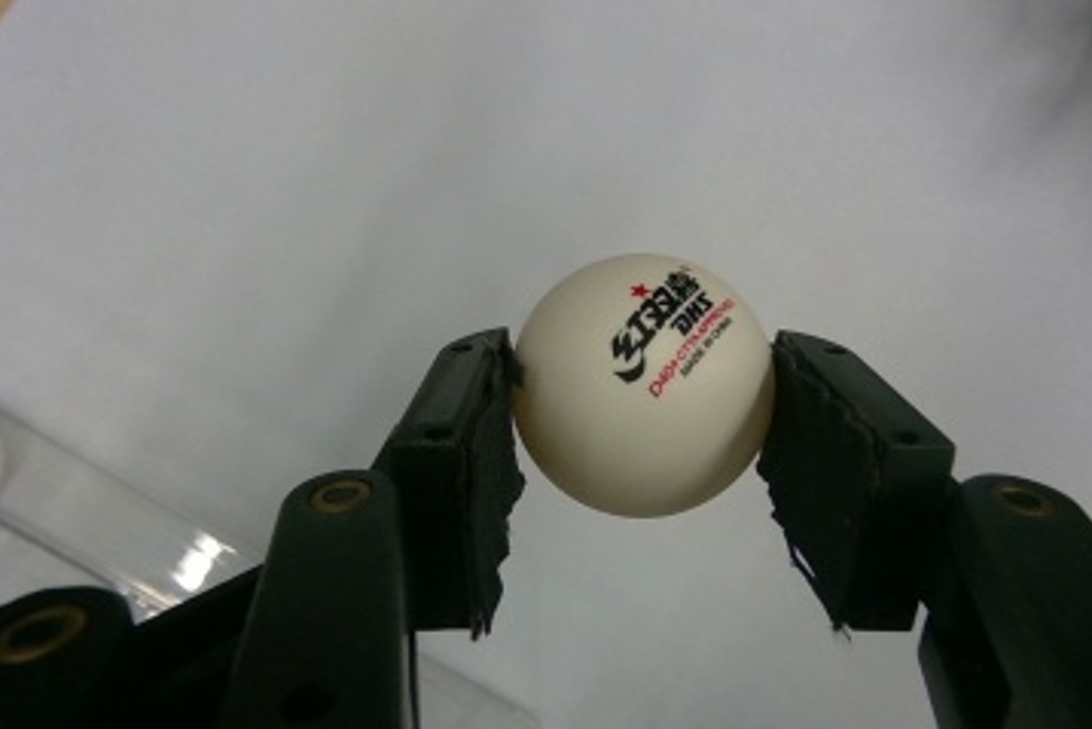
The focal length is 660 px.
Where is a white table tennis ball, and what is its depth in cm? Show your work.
Location: (642, 388)
Endpoints: (523, 385), (773, 385)
Apparent size = 773 − 523 = 250 px
Actual size ≈ 3.6 cm
Distance from the camera = focal length × actual size ÷ apparent size = 660 × 3.6 ÷ 250 = 9.5 cm
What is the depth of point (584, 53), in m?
0.27
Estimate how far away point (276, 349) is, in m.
0.26
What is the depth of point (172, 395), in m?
0.25
